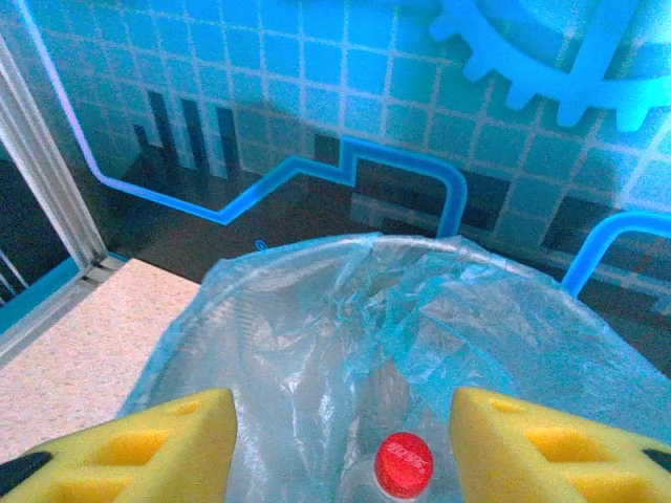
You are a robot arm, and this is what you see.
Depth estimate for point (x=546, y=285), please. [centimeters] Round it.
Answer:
Looks like 25 centimeters.
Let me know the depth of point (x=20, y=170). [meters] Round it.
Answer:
Its depth is about 0.55 meters.
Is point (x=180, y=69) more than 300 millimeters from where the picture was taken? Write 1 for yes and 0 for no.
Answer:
1
